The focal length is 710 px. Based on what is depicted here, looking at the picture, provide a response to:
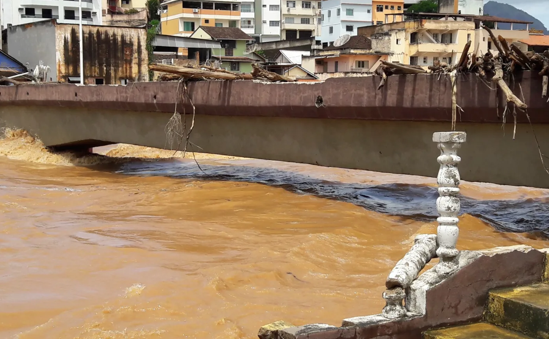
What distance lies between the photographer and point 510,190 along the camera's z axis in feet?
46.8

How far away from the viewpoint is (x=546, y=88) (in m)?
8.38

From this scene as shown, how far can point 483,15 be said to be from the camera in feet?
184

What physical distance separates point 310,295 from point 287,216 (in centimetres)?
387

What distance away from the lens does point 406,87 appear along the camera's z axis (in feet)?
32.0

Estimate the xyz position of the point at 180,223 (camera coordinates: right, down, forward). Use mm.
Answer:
(-1310, 746, 9771)

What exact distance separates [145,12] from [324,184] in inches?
2035

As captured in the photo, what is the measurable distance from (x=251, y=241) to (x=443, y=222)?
3.89 metres

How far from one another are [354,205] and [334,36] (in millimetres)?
54065

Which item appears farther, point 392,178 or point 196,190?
point 392,178

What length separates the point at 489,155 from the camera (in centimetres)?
950

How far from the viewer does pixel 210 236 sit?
29.4 ft

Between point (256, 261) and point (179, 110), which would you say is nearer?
point (256, 261)

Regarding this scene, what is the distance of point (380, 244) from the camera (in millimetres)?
8865

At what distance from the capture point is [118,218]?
1016 cm

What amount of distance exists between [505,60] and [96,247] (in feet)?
17.5

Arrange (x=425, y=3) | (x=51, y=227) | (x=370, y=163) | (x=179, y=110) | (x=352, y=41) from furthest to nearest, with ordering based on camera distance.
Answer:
(x=425, y=3) → (x=352, y=41) → (x=179, y=110) → (x=370, y=163) → (x=51, y=227)

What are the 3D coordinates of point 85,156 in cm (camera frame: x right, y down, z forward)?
(-475, -32, 1751)

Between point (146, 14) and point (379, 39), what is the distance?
971 inches

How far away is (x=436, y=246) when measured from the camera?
17.8 feet

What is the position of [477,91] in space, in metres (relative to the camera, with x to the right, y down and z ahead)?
(2.51, -0.97, 9.11)

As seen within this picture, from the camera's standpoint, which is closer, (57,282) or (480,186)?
(57,282)

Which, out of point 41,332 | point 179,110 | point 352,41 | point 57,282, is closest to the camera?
point 41,332
